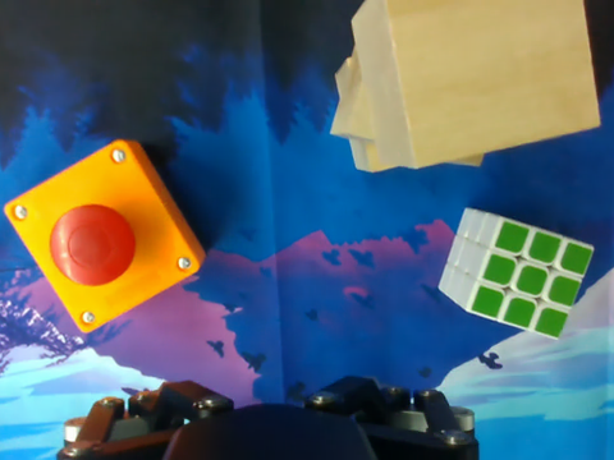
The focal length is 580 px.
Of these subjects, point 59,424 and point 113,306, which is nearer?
point 113,306

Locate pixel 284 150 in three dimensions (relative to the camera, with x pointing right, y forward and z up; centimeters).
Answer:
(-1.4, 35.7, 5.0)

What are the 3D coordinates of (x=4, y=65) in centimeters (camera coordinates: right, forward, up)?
(-18.1, 33.8, 9.8)

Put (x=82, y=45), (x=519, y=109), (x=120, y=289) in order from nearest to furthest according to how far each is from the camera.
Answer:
(x=519, y=109), (x=120, y=289), (x=82, y=45)

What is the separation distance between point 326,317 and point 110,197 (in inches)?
6.22

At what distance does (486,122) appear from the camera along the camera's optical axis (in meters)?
0.19

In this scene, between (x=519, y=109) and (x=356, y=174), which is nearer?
(x=519, y=109)

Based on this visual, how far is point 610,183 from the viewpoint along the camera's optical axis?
37.3cm

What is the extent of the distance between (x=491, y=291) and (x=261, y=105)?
0.17m

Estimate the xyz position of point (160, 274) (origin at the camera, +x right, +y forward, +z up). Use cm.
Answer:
(-7.7, 30.0, -2.3)

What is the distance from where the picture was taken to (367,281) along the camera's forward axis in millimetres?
372

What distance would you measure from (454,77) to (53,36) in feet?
0.85

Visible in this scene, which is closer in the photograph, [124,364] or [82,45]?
[82,45]

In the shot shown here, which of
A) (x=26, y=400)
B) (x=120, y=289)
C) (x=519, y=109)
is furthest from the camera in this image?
(x=26, y=400)

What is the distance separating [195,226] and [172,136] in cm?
5.8

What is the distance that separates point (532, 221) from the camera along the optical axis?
373 millimetres

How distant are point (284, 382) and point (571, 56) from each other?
265mm

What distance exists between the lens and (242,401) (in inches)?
14.86

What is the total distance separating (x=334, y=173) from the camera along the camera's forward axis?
361mm

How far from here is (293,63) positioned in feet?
1.15

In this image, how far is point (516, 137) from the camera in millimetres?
187

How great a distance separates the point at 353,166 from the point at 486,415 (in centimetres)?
18.7

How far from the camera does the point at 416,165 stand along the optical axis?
189mm
